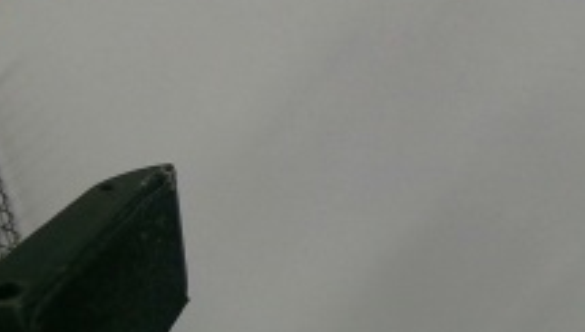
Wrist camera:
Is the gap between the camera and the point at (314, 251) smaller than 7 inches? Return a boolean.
false

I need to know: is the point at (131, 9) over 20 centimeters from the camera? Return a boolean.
true

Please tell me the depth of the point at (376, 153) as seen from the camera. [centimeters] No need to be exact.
That's 24 centimeters.

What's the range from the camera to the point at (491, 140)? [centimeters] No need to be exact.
Somewhere near 22 centimeters.

